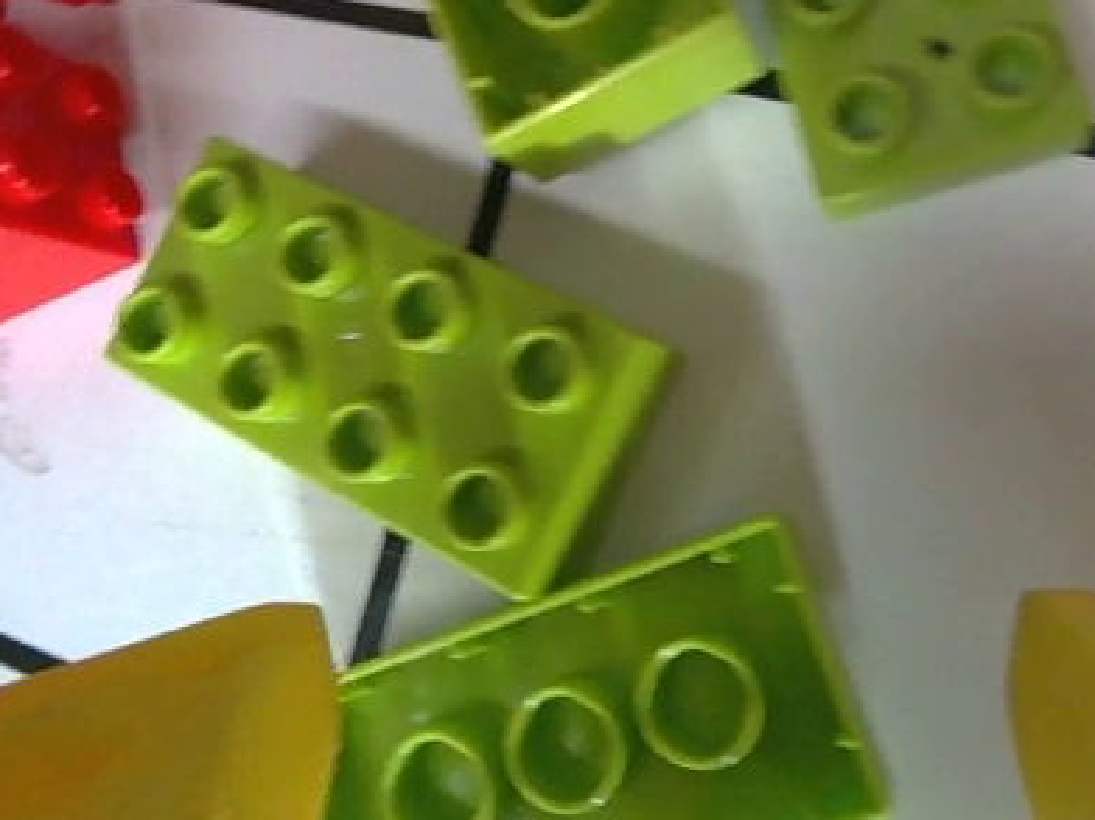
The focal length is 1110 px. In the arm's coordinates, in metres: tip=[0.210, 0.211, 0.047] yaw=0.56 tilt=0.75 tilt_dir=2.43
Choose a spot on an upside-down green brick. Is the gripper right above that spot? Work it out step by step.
Upside-down green brick: pixel (603, 740)
Going straight down, the gripper lands at: (734, 628)
Error right in the picture: about -0.015 m
Error up in the picture: about -0.012 m
Picture right, in the arm's axes = (cos(yaw), sin(yaw)) = (cos(0.56), sin(0.56)) = (0.847, 0.531)
Picture up, in the arm's axes = (-sin(yaw), cos(yaw)) = (-0.531, 0.847)
Move = error right * picture right + error up * picture up = -0.015 * (0.847, 0.531) + (-0.012) * (-0.531, 0.847) = (-0.006, -0.018) m
Goal = tip + move = (0.210, 0.211) + (-0.006, -0.018) = (0.204, 0.193) m
Distance to move = sqrt((-0.006)^2 + (-0.018)^2) = 0.019 m
Lined up (within 0.02 m)? 0.019 < 0.02, so yes
